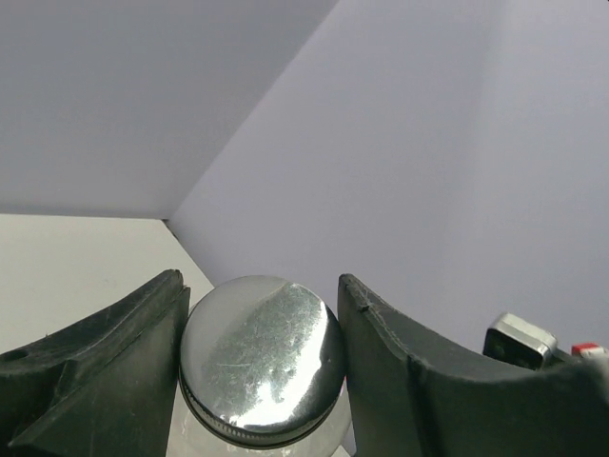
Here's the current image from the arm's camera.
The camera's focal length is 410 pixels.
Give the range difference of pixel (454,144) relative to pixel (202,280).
-12.4 centimetres.
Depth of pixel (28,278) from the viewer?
59.7 centimetres.
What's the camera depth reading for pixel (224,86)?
84.9 centimetres.
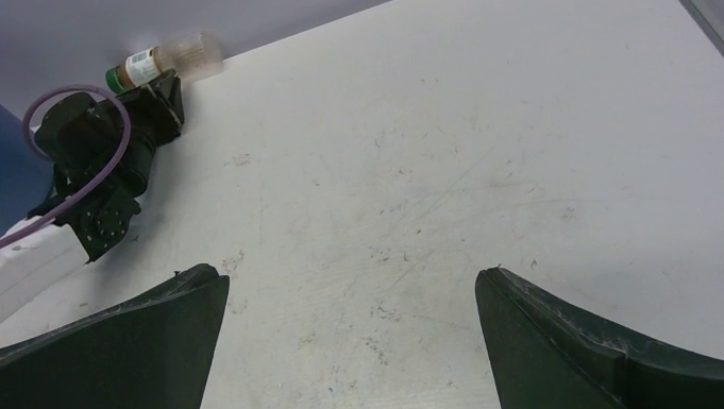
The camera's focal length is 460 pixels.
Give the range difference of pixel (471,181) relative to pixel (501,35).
-8.9 centimetres.
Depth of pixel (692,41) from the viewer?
45.3 centimetres.
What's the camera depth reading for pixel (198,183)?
56.4 centimetres.
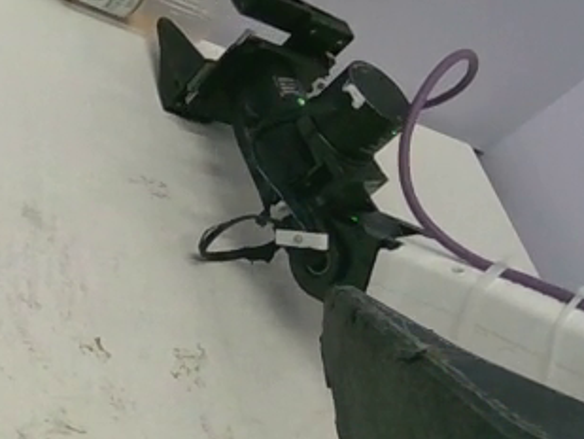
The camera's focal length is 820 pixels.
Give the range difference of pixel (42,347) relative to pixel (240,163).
-24.4 centimetres.
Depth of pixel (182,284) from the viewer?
56.1 centimetres.
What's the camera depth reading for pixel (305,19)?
61.5 centimetres.
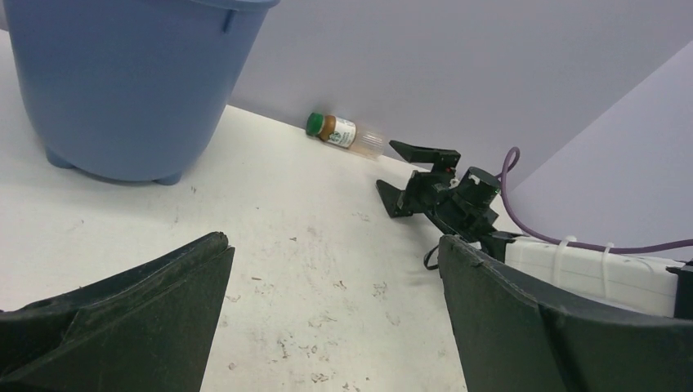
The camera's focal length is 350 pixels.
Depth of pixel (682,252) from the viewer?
67.4 centimetres.
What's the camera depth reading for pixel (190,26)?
28.8 centimetres.
